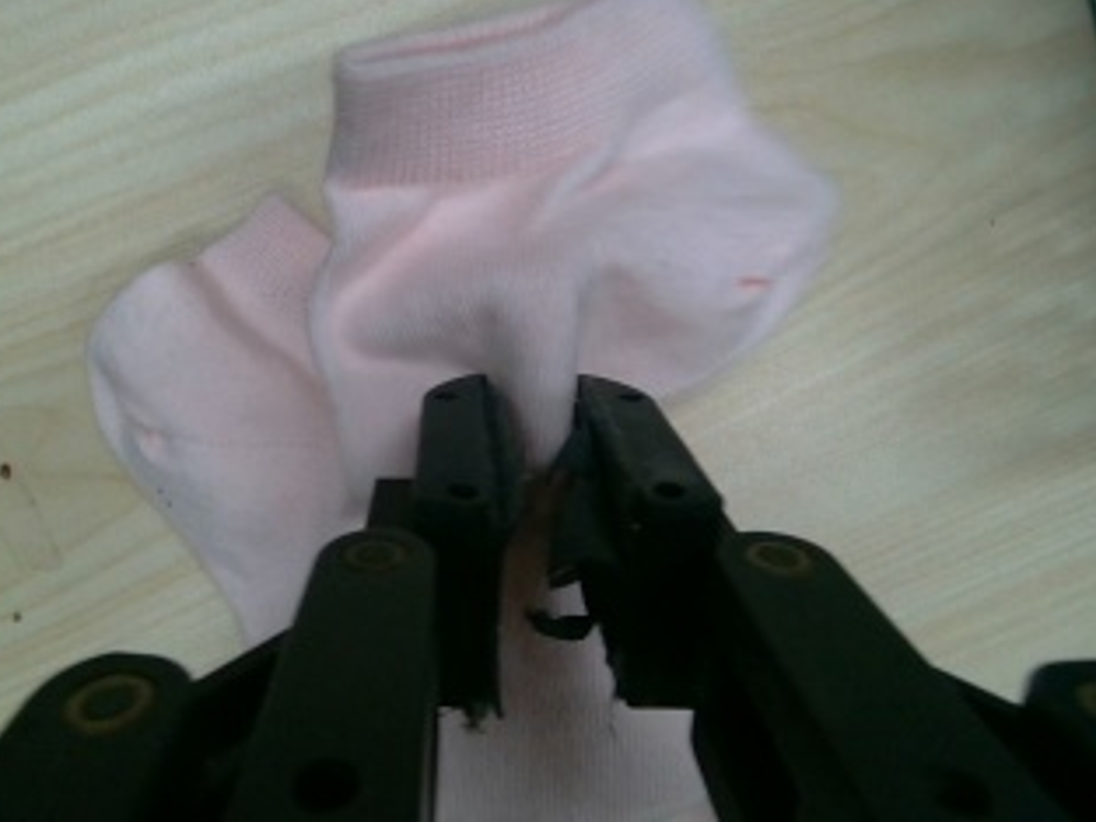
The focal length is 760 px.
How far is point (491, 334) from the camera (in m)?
0.124
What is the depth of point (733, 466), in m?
0.168
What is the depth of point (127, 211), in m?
0.153
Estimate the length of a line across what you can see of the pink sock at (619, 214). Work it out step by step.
True span ~ 9.8 cm
Endpoints: (321, 285), (805, 171)
Apparent span = sqrt((805 - 321)**2 + (285 - 171)**2) = 497 px
